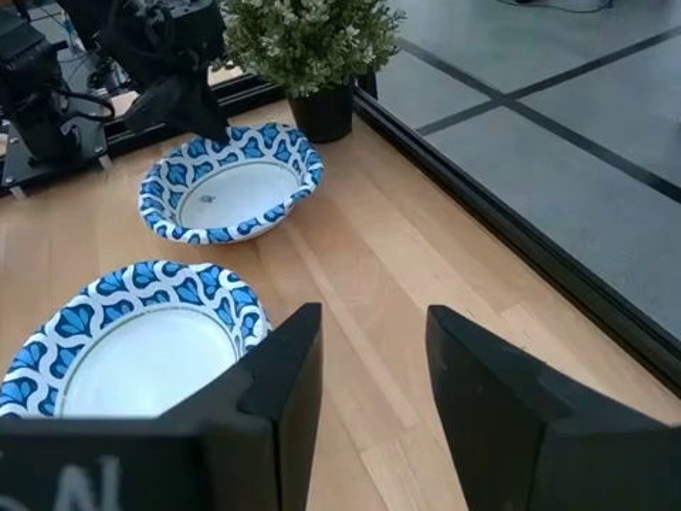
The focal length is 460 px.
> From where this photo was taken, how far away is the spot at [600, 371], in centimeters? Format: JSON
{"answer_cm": 31.4}
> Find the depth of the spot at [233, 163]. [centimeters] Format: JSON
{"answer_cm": 52.8}
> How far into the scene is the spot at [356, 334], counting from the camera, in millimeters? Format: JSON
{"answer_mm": 356}
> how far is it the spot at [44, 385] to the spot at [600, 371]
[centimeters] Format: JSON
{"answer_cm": 38.7}
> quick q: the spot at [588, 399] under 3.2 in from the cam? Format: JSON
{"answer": true}
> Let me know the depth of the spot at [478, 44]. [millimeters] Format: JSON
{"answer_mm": 2756}
